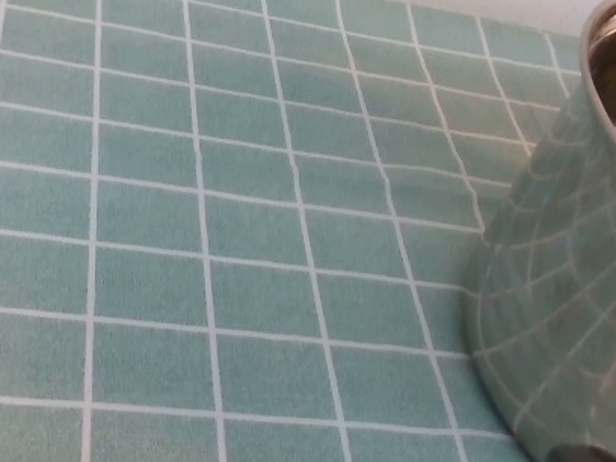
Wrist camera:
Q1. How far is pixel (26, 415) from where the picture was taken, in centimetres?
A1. Close to 32.9 centimetres.

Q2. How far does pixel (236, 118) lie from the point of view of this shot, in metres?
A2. About 0.497 metres.

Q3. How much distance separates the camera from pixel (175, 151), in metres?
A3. Pixel (175, 151) sits about 0.462 metres away.

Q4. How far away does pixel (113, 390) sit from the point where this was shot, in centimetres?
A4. Looks like 34.9 centimetres.

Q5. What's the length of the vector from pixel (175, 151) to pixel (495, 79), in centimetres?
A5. I get 24.5 centimetres.

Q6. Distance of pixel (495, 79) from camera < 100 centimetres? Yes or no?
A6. yes

